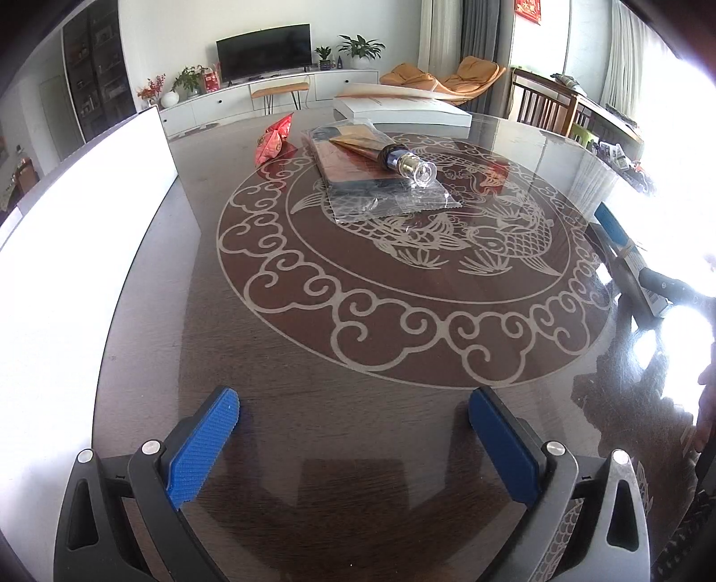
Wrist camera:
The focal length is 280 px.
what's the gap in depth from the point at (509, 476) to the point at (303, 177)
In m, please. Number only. 0.163
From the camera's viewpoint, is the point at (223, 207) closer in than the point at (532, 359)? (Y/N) N
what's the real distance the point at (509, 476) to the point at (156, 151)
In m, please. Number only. 0.370
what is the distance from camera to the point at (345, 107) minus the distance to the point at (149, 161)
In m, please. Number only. 0.150
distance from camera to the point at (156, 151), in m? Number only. 0.203
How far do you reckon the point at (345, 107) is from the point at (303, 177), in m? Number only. 0.226
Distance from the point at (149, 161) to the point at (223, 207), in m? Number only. 0.114
